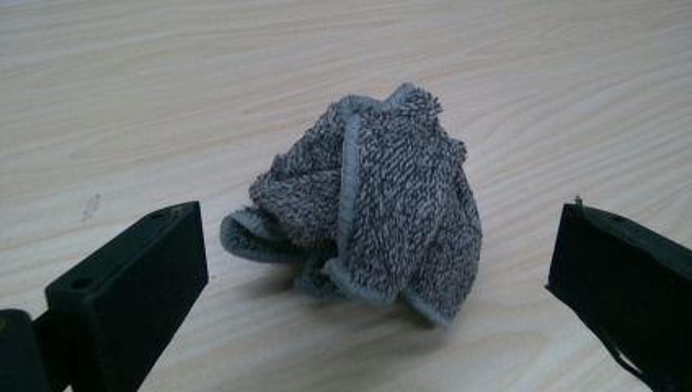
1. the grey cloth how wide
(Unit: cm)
around 9.0 centimetres
